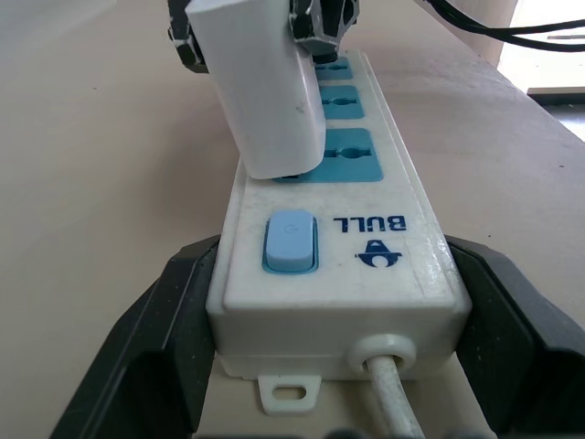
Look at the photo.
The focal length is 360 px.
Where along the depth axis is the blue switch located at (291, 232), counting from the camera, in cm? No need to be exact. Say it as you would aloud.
Nine centimetres.
